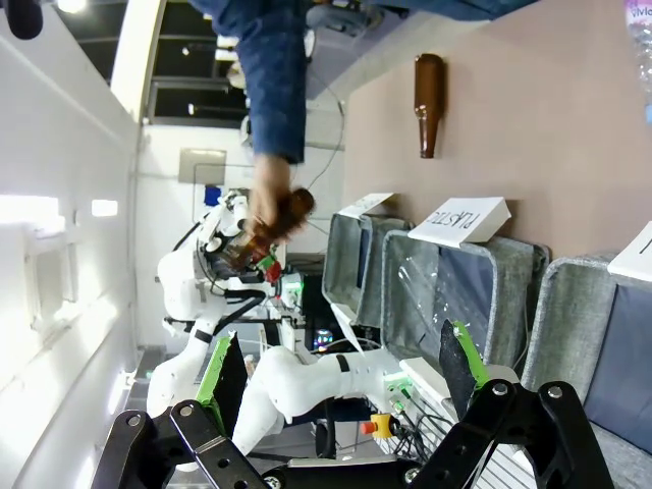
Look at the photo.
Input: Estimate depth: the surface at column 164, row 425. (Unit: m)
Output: 0.096
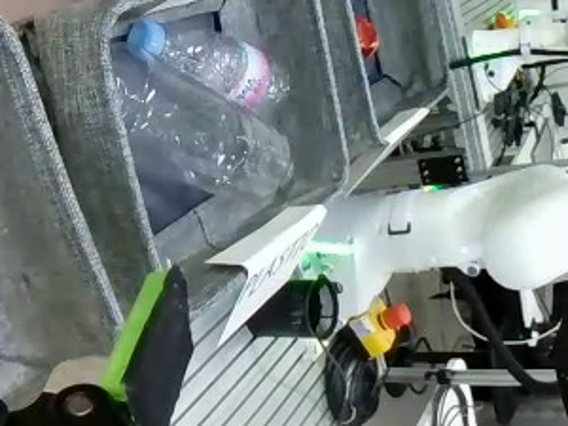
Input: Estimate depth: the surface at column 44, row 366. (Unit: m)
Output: 0.401
